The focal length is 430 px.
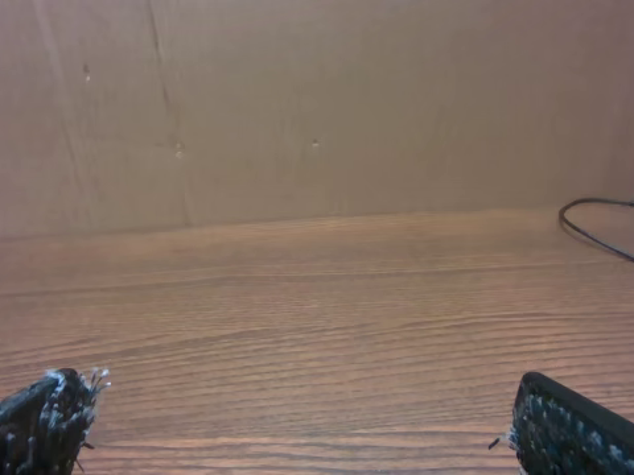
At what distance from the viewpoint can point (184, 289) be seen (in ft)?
1.581

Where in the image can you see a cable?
(609,247)

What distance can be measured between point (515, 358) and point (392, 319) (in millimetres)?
109

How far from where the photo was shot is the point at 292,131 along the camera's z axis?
587 mm

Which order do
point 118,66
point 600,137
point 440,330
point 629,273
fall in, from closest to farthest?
point 440,330 → point 629,273 → point 118,66 → point 600,137

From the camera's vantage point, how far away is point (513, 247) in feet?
1.723

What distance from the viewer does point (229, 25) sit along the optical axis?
0.529m

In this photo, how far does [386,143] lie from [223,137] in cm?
22.5

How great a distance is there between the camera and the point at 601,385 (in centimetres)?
32.6

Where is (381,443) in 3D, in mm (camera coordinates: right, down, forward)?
(43, 140, 290)

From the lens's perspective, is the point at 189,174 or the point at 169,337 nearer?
the point at 169,337

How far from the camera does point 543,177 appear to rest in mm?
624

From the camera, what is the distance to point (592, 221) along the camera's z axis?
0.581 m

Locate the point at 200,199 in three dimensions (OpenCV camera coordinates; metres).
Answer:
(-0.172, -0.055, 0.625)

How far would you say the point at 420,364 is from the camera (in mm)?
357

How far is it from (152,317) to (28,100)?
36.5 cm

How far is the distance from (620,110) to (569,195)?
12.9 centimetres

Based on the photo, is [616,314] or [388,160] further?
[388,160]
